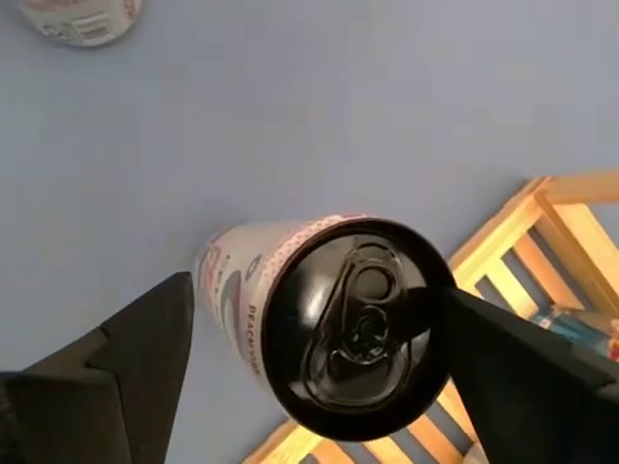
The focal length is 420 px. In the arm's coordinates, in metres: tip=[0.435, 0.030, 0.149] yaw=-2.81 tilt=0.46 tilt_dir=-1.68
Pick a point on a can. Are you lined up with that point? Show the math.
Can: at (314, 288)
Where the gripper would land: (333, 306)
Error right in the image ≈ -0.007 m
Error up in the image ≈ 0.005 m
Image right, in the arm's axes = (cos(yaw), sin(yaw)) = (cos(-2.81), sin(-2.81)) = (-0.946, -0.326)
Image up, in the arm's axes = (-sin(yaw), cos(yaw)) = (0.326, -0.946)
Move = error right * image right + error up * image up = -0.007 * (-0.946, -0.326) + 0.005 * (0.326, -0.946) = (0.008, -0.002) m
Target = tip + move = (0.435, 0.030) + (0.008, -0.002) = (0.443, 0.028) m
Length of the move = sqrt(0.008^2 + (-0.002)^2) = 0.008 m
Lined up (within 0.02 m)? 0.008 < 0.02, so yes
